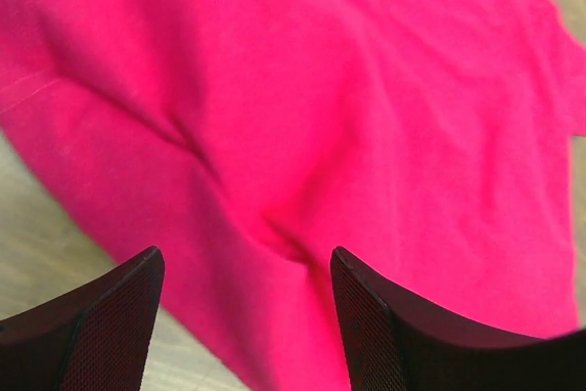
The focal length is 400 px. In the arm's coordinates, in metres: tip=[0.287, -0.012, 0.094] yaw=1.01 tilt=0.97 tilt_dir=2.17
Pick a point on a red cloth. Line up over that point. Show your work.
Red cloth: at (241, 114)
Going straight down, the gripper lands at: (176, 239)
Offset right in the image ~ 0.039 m
Offset up in the image ~ 0.072 m
Image right, in the arm's axes = (cos(yaw), sin(yaw)) = (cos(1.01), sin(1.01)) = (0.532, 0.847)
Image up, in the arm's axes = (-sin(yaw), cos(yaw)) = (-0.847, 0.532)
Move = offset right * image right + offset up * image up = 0.039 * (0.532, 0.847) + 0.072 * (-0.847, 0.532) = (-0.040, 0.071) m
Goal = tip + move = (0.287, -0.012) + (-0.040, 0.071) = (0.247, 0.059) m
Length of the move = sqrt((-0.040)**2 + 0.071**2) = 0.081 m
Lined up to begin with (within 0.02 m)? 0.081 >= 0.02, so no
